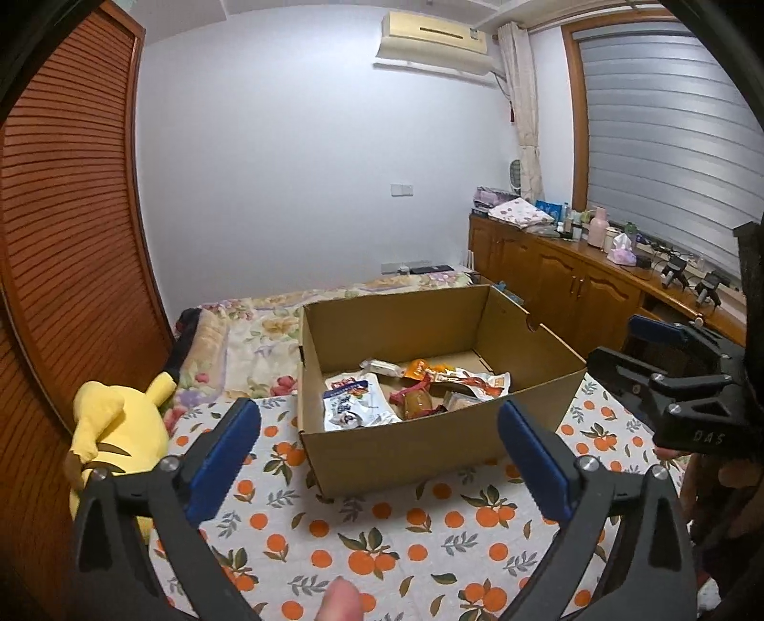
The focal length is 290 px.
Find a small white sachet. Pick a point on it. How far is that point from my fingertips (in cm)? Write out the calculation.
Where the fingertips would meet: at (378, 393), depth ~ 13.1 cm
Small white sachet: at (379, 367), depth ~ 43.1 cm
Forward = object depth - fingertip depth = 43.1 - 13.1 = 30.0 cm
Right of the fingertips ~ 0.1 cm
Down from the fingertips ~ 4.0 cm
Distance = sqrt(forward**2 + right**2 + down**2) = sqrt(30.0**2 + 0.1**2 + 4.0**2) = 30.3 cm
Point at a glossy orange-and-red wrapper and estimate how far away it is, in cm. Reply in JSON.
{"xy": [458, 378], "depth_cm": 41.1}
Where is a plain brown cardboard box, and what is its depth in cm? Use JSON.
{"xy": [443, 444], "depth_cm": 24.9}
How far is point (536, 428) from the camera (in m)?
0.082
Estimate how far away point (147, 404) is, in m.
0.480
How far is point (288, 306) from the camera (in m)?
1.289
